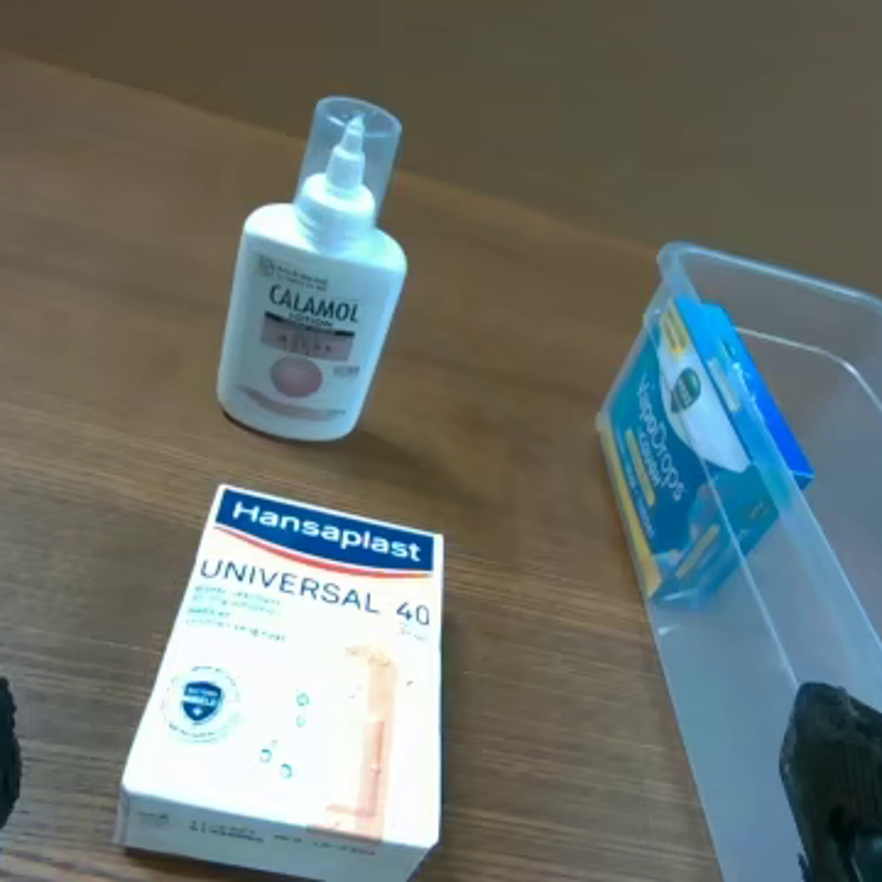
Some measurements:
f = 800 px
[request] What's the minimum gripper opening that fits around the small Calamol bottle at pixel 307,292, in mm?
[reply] 62 mm
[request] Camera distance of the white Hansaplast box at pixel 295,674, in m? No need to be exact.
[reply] 0.22 m
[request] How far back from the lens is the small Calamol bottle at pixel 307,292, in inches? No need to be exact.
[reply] 12 in
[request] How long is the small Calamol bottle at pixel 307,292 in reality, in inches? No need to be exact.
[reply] 5 in
